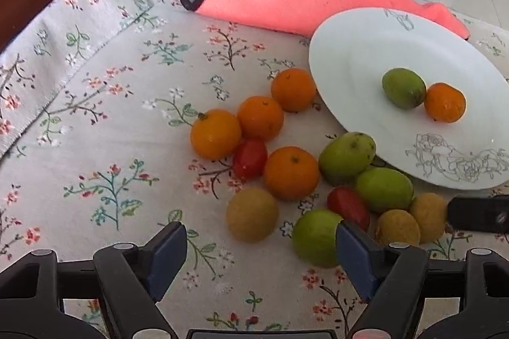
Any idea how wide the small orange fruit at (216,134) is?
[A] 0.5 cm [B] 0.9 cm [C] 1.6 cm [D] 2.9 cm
[D]

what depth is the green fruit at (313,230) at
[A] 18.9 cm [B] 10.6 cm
[A]

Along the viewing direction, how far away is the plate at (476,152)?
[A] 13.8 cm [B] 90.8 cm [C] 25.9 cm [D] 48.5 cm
[C]

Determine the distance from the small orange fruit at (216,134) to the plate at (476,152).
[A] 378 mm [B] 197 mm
[B]

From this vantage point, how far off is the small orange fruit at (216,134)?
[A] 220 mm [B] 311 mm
[A]

